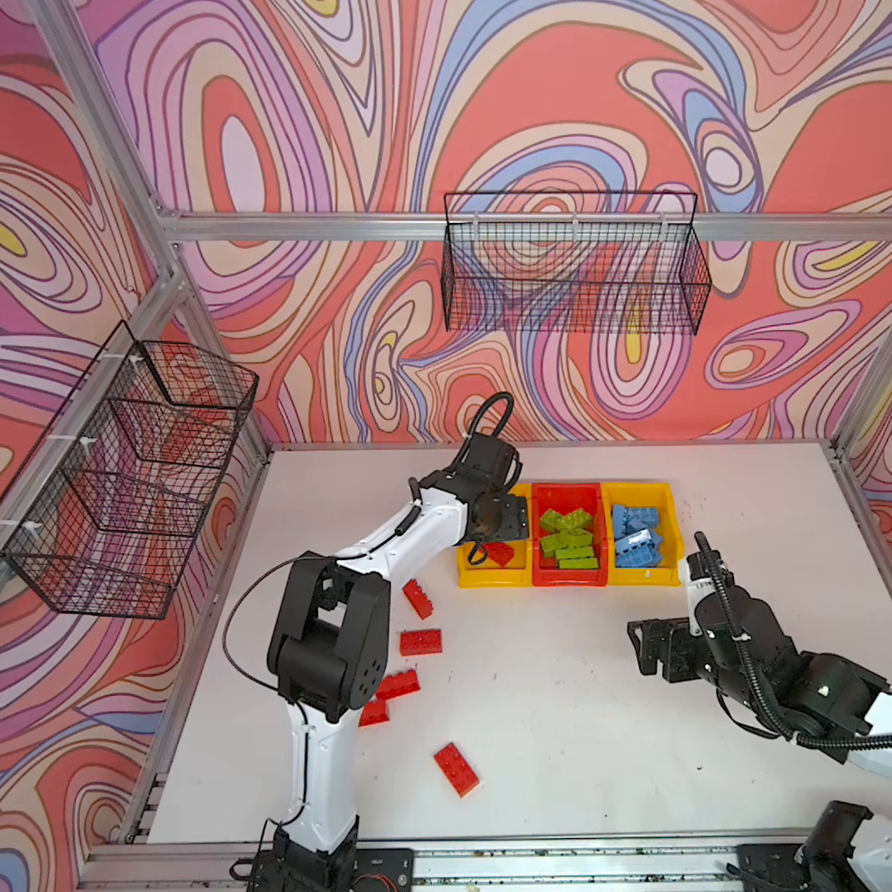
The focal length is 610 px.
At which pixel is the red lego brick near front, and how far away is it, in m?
(463, 779), 0.813 m
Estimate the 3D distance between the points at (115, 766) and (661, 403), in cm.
107.9
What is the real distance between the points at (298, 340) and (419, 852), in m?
0.852
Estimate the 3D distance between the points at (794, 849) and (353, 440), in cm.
104.0
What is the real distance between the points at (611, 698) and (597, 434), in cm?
57.3
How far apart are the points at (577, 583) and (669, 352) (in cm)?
47.3
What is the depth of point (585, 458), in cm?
127.8
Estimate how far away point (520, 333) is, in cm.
110.6
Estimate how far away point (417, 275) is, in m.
1.012
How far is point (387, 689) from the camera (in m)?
0.895
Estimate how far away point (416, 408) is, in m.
1.225
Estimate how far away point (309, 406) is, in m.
1.205
